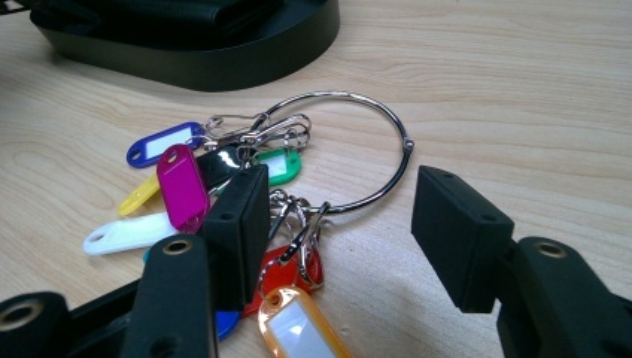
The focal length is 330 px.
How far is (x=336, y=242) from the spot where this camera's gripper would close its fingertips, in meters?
0.034

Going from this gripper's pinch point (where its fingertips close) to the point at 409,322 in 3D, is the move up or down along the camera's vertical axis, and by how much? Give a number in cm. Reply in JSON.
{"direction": "down", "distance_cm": 4.5}

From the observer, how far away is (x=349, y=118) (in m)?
0.186

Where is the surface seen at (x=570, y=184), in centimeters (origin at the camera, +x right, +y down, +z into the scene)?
(11.2, 0.2, 14.1)

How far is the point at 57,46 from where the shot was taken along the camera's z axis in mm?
272

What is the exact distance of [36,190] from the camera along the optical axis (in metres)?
0.185

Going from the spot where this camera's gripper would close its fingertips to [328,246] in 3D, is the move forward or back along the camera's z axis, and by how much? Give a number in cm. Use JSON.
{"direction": "forward", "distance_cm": 2.6}

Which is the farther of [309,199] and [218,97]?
[218,97]

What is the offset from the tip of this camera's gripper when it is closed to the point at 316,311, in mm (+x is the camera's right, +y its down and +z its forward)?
(-8, 41, 4)

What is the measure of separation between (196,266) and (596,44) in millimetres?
258

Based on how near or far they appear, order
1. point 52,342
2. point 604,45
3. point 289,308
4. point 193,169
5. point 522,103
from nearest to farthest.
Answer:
point 52,342, point 289,308, point 193,169, point 522,103, point 604,45

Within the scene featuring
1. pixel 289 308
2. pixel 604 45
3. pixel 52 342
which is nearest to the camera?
pixel 52 342

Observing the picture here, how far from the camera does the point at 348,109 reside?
191mm

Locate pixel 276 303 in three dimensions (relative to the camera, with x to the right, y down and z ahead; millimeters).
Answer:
(-14, 46, 119)

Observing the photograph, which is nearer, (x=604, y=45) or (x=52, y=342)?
(x=52, y=342)

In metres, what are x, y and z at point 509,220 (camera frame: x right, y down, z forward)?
(0.042, 0.009, 0.070)

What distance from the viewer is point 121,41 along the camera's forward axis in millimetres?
273

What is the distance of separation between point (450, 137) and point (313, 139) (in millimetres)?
72

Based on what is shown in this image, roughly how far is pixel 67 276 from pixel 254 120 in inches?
4.78

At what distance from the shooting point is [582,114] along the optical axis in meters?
0.165

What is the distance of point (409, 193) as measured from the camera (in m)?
0.150

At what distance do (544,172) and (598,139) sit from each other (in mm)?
35

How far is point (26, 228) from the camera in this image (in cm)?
16.9

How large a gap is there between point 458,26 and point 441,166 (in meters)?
0.133

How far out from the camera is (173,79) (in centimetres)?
22.6

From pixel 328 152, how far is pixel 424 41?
0.389ft

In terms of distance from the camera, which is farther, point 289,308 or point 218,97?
point 218,97
